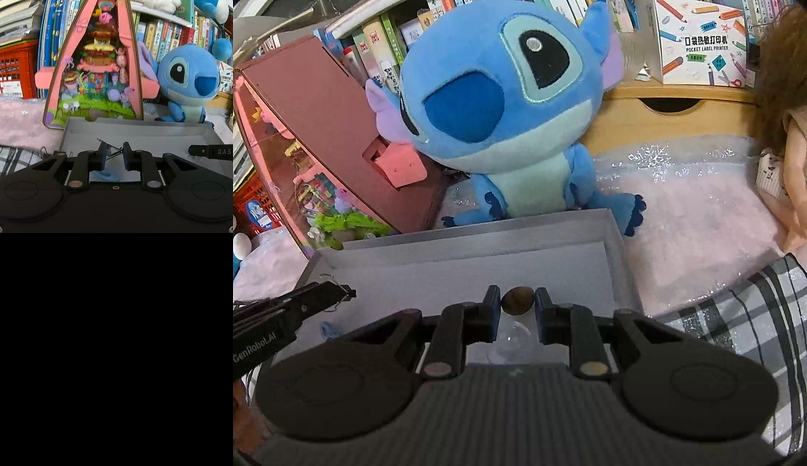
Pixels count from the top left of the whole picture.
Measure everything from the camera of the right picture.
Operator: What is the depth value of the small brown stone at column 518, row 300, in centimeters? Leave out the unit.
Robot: 17
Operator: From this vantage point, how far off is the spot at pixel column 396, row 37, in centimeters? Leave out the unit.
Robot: 22
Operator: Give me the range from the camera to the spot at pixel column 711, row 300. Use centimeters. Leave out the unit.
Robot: 14
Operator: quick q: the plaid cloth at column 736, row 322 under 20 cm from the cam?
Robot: Yes.
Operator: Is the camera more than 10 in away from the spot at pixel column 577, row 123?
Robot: No.
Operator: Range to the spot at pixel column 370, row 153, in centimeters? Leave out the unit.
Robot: 21
